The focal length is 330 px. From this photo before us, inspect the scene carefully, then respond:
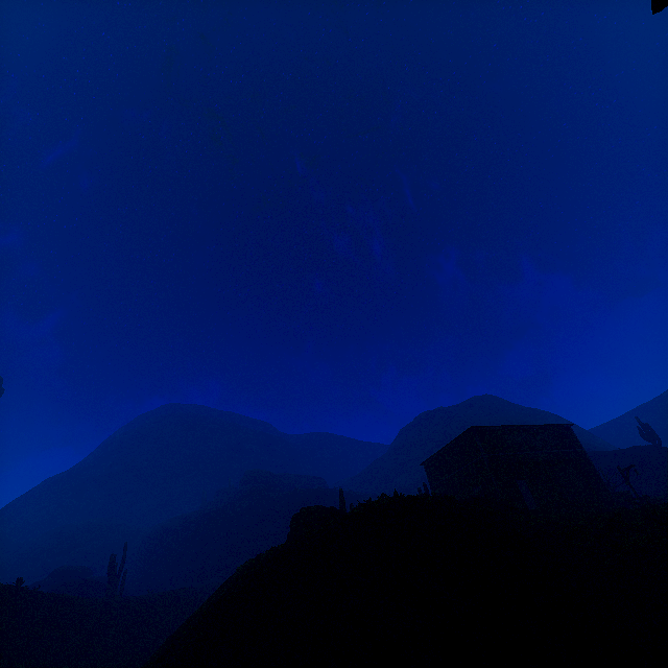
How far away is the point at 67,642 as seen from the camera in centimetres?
2198

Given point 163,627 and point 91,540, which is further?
point 91,540

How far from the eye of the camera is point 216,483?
79.1m

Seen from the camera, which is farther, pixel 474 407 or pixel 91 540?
pixel 474 407

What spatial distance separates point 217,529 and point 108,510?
42311mm

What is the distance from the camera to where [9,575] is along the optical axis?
48.8 m

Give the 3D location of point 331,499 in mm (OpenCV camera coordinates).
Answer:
(-393, 24920, 50312)

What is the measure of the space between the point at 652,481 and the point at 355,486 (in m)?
50.5

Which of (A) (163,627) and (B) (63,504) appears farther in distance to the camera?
(B) (63,504)

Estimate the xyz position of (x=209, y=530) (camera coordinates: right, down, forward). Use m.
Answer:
(-17.97, 28.35, 48.12)

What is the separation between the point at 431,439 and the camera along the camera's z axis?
2618 inches

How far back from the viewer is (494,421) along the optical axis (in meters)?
62.8

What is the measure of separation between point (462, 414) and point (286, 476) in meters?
38.7

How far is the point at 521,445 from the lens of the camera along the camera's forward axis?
2584 centimetres

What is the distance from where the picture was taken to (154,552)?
4856 cm

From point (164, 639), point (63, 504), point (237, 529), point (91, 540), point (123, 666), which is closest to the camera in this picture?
point (123, 666)

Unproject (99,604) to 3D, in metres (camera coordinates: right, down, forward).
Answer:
(-19.10, 22.07, 27.22)

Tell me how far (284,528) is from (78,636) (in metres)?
25.6

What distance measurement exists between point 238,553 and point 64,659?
24.0 meters

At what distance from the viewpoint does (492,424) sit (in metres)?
62.2

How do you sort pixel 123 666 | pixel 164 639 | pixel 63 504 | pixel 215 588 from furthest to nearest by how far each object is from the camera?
pixel 63 504 → pixel 215 588 → pixel 164 639 → pixel 123 666

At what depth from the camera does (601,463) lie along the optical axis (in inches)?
1550

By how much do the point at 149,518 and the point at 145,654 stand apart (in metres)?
55.2
